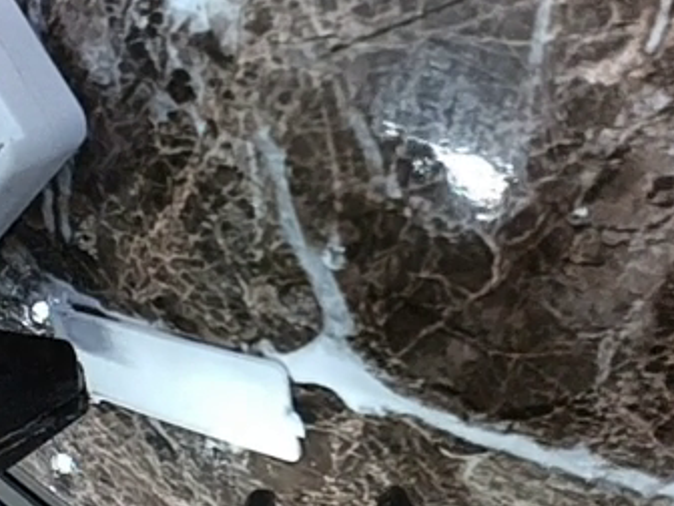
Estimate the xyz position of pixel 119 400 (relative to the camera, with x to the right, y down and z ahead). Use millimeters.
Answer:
(-51, 36, 156)

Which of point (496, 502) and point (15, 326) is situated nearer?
point (496, 502)

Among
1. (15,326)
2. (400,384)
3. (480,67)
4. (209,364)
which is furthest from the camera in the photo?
(15,326)

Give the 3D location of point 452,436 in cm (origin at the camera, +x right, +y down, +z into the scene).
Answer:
(1.9, 3.1, 11.3)

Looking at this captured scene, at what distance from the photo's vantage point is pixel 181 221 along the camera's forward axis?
12.0cm

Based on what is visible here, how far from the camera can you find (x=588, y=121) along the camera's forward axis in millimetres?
80

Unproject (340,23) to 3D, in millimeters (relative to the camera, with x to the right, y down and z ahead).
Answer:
(0, -31, 89)

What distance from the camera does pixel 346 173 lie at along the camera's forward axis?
0.099 meters

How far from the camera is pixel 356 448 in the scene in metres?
0.125

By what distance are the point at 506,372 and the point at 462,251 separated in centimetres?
2.1

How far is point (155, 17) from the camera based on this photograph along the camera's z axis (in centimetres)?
10.2

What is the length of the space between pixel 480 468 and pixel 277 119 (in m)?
0.068

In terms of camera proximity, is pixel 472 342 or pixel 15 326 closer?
pixel 472 342

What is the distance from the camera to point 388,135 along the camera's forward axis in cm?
9.4

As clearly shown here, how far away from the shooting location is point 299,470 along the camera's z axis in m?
0.136

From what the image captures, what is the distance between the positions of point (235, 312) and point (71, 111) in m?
0.046

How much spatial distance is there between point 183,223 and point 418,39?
5.6 centimetres

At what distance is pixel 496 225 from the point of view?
0.092 m

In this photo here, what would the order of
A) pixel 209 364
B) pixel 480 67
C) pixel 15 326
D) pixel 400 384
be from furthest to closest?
pixel 15 326, pixel 209 364, pixel 400 384, pixel 480 67

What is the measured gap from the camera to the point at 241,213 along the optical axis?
4.41 inches

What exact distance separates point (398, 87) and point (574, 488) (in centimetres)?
7.1

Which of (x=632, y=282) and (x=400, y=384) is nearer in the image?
(x=632, y=282)

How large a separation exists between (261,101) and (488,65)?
3.5 centimetres
